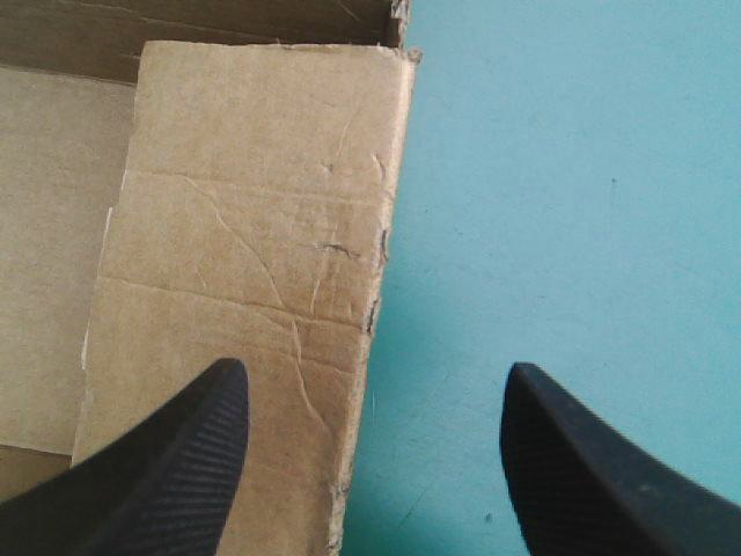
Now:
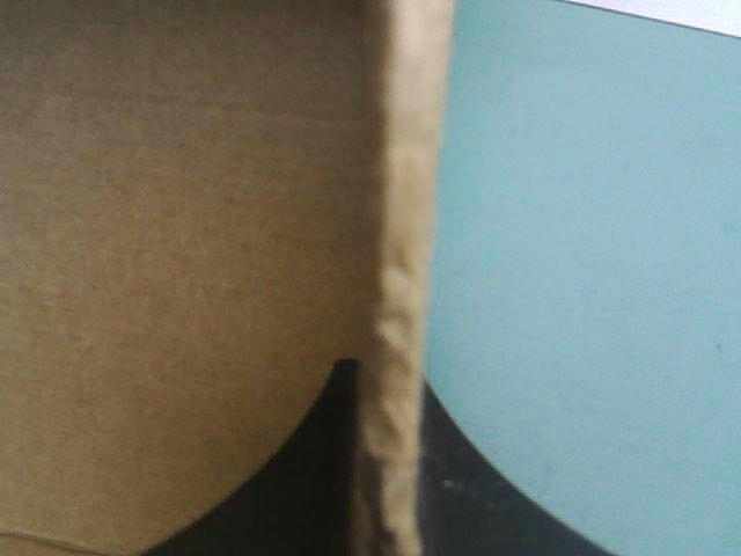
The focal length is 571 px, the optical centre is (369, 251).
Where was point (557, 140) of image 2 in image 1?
out of view
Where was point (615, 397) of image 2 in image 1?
[458, 210]
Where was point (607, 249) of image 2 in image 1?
[489, 36]
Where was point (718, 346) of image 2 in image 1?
[583, 166]
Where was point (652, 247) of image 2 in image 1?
[541, 40]
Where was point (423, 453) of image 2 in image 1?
on the gripper
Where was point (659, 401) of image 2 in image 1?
[504, 219]
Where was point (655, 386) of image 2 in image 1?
[504, 202]
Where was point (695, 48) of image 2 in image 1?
out of view
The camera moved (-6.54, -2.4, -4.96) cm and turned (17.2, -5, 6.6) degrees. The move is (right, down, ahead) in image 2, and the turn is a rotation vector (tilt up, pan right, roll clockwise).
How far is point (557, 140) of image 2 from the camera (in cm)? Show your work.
In image 1: out of view, so can't triangulate
Depth ~ 36.6 cm
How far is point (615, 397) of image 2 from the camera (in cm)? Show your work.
In image 1: (458, 210)
Lens distortion: small
With the camera's turn undone = (458, 210) rotated by (-17.2, 5, -6.6) degrees = (517, 371)
Shift in x = 517 - 615 = -98 px
Pixels from centre = 517 - 369 = 148 px
Depth = (focal length * move right - pixels from centre * move ahead) / shift = (571 * (-6.54) - 148 * (-4.96)) / (-98) = (-3734.34 - (-734.08)) / (-98) = -3000.26 / (-98) = 30.6 cm
